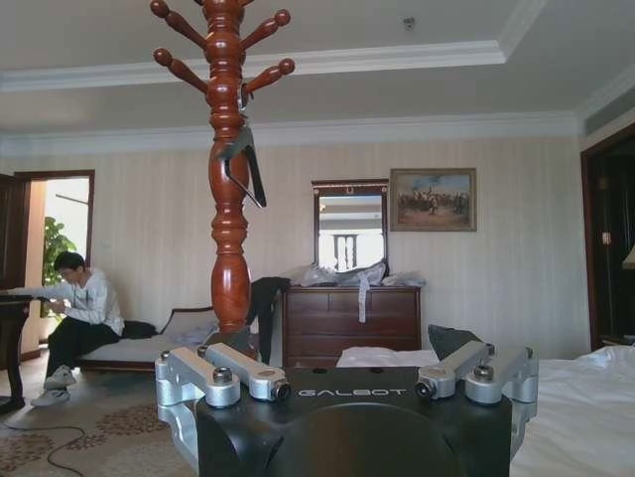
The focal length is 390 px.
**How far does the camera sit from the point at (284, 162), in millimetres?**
3970 mm

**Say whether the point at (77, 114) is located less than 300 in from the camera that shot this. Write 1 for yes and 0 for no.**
1

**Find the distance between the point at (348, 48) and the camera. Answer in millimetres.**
2853 mm

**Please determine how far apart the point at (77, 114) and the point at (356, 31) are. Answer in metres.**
2.801 m

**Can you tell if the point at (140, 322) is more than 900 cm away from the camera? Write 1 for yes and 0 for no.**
0

